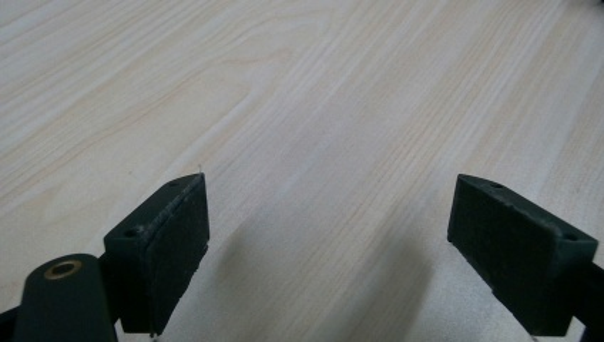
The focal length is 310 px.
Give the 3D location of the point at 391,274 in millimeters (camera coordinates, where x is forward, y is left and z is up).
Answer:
(108, -32, -36)

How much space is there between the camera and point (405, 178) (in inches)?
4.85

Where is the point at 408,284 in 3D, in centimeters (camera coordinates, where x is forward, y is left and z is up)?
(10.6, -3.7, -3.9)

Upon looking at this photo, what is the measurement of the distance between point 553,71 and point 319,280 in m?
0.147

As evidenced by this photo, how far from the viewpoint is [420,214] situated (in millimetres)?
117

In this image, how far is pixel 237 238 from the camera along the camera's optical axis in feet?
0.374

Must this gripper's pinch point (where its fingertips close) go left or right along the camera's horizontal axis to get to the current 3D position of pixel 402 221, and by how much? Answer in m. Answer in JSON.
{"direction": "right", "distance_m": 0.027}

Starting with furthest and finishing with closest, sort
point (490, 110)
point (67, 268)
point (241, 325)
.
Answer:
point (490, 110) > point (241, 325) > point (67, 268)

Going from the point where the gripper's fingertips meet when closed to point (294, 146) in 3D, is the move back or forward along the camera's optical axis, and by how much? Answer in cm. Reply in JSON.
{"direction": "forward", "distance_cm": 1.8}

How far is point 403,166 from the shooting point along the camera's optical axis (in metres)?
0.126

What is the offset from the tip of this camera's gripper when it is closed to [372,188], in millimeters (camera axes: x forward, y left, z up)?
(9, -18, -1)

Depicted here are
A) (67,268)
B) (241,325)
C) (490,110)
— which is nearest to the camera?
(67,268)

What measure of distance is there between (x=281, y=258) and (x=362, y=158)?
0.169 feet

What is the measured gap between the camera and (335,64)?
0.494ft

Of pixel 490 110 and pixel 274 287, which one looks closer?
pixel 274 287

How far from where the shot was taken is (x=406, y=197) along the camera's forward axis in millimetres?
120

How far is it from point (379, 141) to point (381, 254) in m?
0.047

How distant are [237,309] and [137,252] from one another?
0.053 m

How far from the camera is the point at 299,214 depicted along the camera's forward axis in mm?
118

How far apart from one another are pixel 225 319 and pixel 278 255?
2.7cm

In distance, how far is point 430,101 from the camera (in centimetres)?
14.0

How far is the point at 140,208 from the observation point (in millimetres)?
72

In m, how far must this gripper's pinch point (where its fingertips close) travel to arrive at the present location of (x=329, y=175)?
0.013

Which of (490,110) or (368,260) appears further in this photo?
(490,110)

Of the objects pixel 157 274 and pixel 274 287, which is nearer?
pixel 157 274

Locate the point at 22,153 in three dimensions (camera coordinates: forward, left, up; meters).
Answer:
(0.131, 0.119, 0.007)

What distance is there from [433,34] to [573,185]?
0.307 feet
